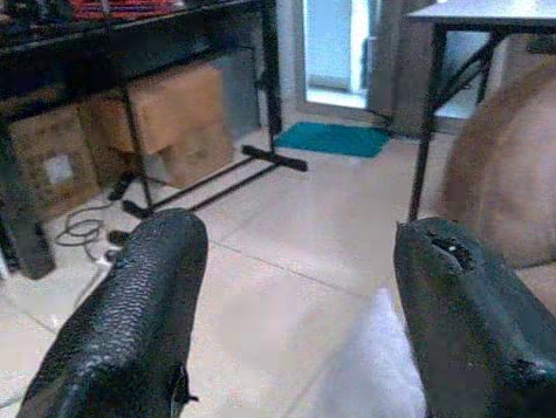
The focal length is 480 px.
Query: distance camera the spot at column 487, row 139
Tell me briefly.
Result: Its depth is about 77.2 centimeters.
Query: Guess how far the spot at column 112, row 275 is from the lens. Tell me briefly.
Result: 7.6 centimeters or so.
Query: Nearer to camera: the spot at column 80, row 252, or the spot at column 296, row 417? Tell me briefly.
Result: I'd say the spot at column 296, row 417.
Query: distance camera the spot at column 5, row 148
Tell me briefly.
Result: 132.2 centimeters, roughly.
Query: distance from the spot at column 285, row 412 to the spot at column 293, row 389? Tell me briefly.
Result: ~6.3 centimeters
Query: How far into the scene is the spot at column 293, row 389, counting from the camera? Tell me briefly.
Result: 107.9 centimeters or so.
